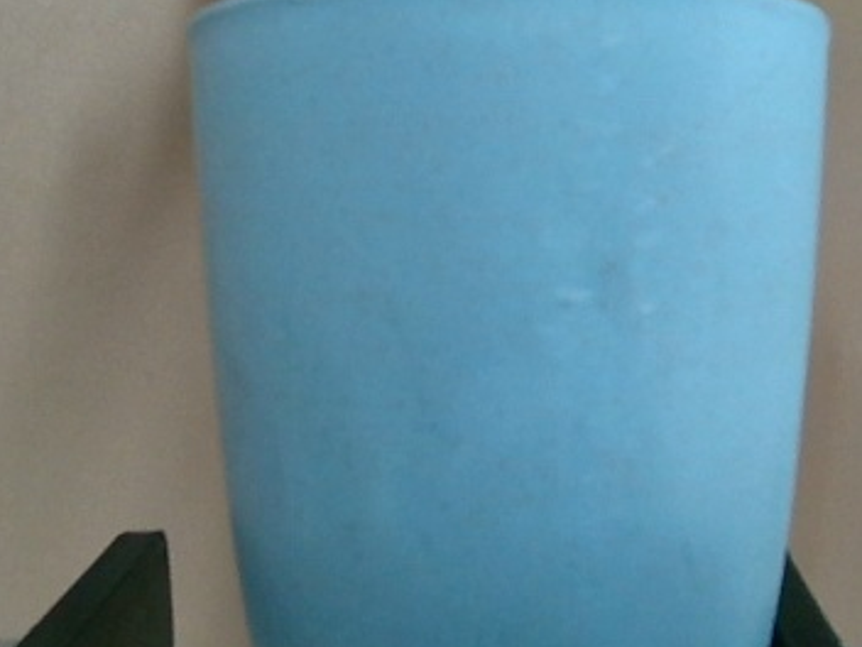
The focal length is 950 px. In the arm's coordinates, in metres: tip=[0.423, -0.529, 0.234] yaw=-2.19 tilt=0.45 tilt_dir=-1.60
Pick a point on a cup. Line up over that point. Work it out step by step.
Cup: at (513, 197)
Where the gripper would land: (447, 592)
Error right in the picture ≈ -0.019 m, after correcting for the viewing angle (in raw pixels, the point is right of the landing spot)
Error up in the picture ≈ 0.053 m
Picture right, in the arm's axes = (cos(yaw), sin(yaw)) = (cos(-2.19), sin(-2.19)) = (-0.580, -0.814)
Picture up, in the arm's axes = (-sin(yaw), cos(yaw)) = (0.814, -0.580)
Move = error right × picture right + error up × picture up = -0.019 × (-0.580, -0.814) + 0.053 × (0.814, -0.580) = (0.054, -0.015) m
Goal = tip + move = (0.423, -0.529) + (0.054, -0.015) = (0.477, -0.544) m
Length of the move = √(0.054² + (-0.015)²) = 0.056 m
Lined up already (within 0.02 m)? 0.056 ≥ 0.02, so no
